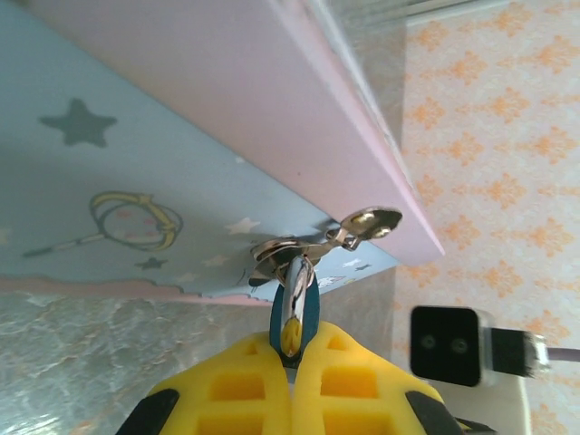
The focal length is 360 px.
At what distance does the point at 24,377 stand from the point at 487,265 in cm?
62.1

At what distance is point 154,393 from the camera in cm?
6.3

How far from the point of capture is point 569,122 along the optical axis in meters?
0.538

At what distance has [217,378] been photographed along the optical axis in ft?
0.228

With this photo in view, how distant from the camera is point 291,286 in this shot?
8.1 centimetres

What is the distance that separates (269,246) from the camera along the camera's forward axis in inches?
3.53

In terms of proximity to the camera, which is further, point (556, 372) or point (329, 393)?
point (556, 372)

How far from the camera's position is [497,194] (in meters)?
0.581

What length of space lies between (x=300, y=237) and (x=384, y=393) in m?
0.040

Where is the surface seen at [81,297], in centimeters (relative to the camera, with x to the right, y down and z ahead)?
(-8.1, 3.1, 14.0)

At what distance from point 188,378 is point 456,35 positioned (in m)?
0.729

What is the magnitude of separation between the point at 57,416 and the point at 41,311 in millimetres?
42

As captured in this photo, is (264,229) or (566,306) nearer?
(264,229)

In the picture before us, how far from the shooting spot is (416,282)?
61.9 centimetres

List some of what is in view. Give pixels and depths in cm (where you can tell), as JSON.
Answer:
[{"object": "tin", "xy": [118, 182]}, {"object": "bright metal shackle", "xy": [293, 304], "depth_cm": 7.9}, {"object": "metal hasp", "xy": [307, 243]}]

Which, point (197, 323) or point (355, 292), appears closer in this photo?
point (197, 323)

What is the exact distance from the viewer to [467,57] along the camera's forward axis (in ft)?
2.007

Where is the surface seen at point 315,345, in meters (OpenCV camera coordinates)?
(0.007, 0.029, 0.081)
